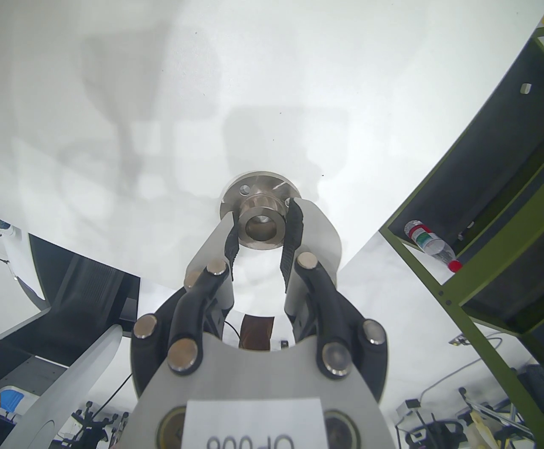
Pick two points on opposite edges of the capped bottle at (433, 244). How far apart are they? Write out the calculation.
Physical size ≈ 6.4 cm
Edge pixels: (426, 253), (439, 237)
Apparent size = √((439 − 426)² + (253 − 237)²) = 21 px
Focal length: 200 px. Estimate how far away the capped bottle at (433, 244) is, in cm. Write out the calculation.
Depth = focal length × physical size ÷ apparent size = 200 × 6.4 ÷ 21 = 61.0 cm
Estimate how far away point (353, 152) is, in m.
0.117
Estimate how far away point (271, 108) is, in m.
0.108
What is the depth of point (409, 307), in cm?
109.9
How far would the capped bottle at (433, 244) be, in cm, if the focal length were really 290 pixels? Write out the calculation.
Depth = focal length × physical size ÷ apparent size = 290 × 6.4 ÷ 21 = 88.4 cm
